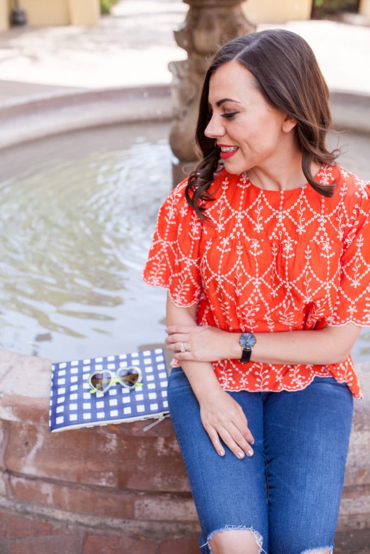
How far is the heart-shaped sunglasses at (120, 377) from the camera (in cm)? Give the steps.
Endpoints: (89, 384), (142, 375)
Physical size ≈ 19.1 cm
Apparent size = √((142 − 89)² + (384 − 375)²) = 54 px
Focal length ≈ 610 px
Depth = focal length × physical size ÷ apparent size = 610 × 19.1 ÷ 54 = 215.8 cm
